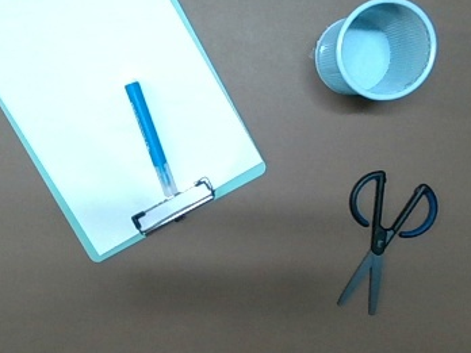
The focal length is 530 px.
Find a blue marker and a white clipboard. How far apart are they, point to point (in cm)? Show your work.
Blue marker: pixel (136, 96), depth ≈ 54.9 cm
White clipboard: pixel (91, 22), depth ≈ 55.6 cm
Difference in the image plane ≈ 9.4 cm
Depth difference = 55.6 - 54.9 = 0.7 cm
Distance = sqrt(difference in the image plane^2 + depth difference^2) = sqrt(9.4^2 + 0.7^2) = 9.4 cm
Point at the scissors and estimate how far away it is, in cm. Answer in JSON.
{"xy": [371, 265], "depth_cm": 59.0}
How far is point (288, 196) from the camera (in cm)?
58.2
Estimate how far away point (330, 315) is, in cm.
60.0
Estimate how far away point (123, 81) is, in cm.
56.4
